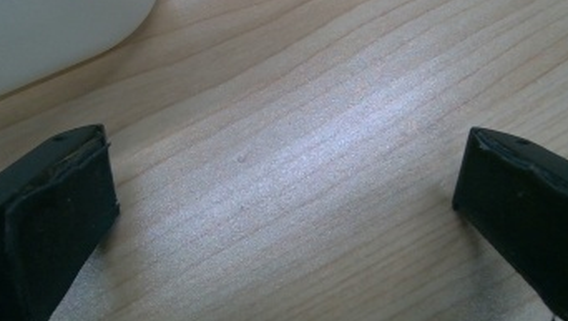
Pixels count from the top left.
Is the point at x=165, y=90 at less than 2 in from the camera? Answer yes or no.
No.

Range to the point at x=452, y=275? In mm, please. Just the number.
97

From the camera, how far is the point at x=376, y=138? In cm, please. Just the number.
10.8

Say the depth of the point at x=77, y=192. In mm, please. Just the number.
69

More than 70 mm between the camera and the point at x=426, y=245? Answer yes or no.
Yes.

